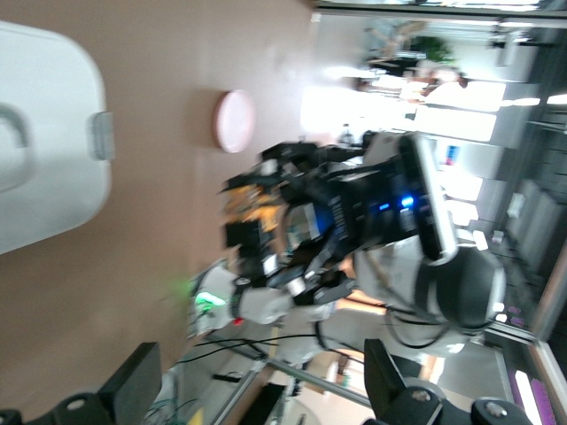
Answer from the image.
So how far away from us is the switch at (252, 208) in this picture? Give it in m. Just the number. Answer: 0.329
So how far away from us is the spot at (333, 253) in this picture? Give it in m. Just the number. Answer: 0.307
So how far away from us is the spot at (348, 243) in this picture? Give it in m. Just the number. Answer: 0.297
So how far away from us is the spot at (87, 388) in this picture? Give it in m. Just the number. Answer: 0.748
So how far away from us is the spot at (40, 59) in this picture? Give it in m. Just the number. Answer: 0.377
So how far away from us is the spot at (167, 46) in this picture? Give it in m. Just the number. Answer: 0.705
